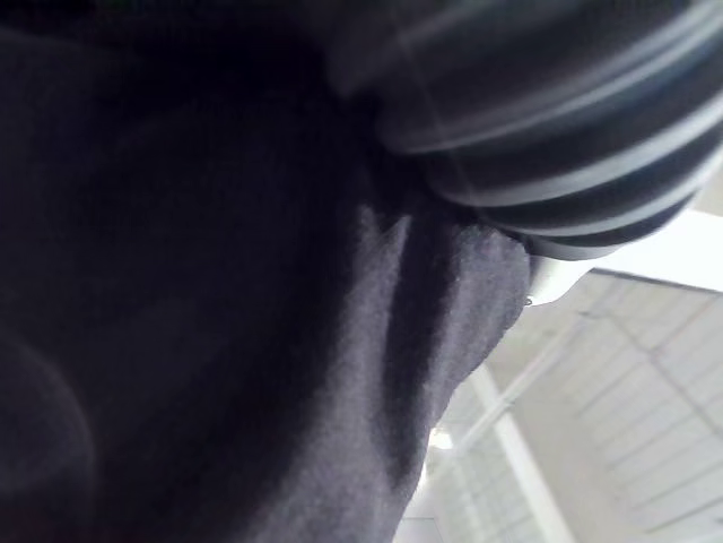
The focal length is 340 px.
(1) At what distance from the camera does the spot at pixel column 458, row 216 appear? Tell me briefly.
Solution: Around 67 mm.
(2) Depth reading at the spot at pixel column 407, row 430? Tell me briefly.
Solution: 62 mm from the camera.
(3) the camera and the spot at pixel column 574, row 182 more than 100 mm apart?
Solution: no
